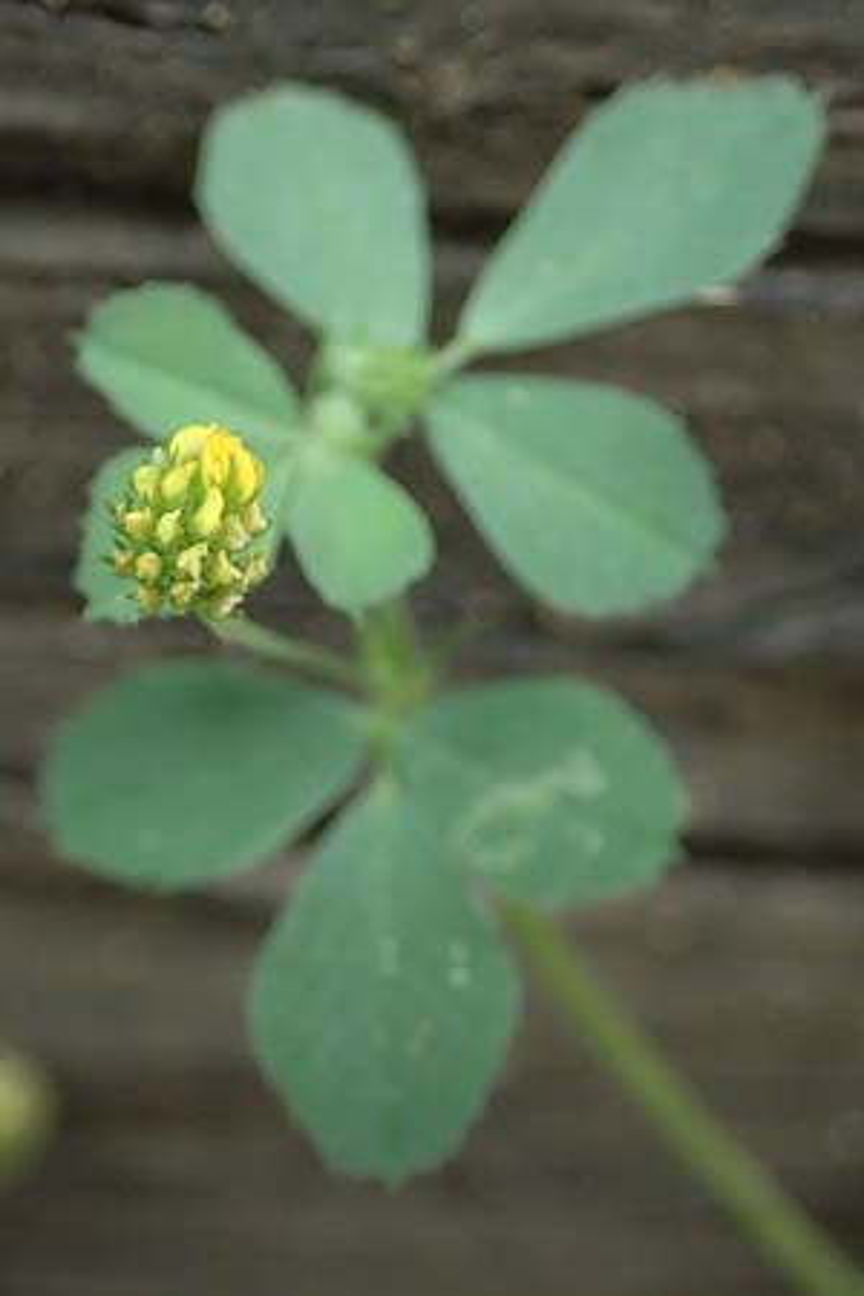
I need the length of the green leaflet @ 381,997. 0.013 m.
gripper aperture needed for the green leaflet @ 381,997? 0.009 m.
How far into the scene is the green leaflet @ 381,997, counting from the camera? 0.134 m.
Give me the depth of the yellow flower cluster @ 194,525. 0.112 m.
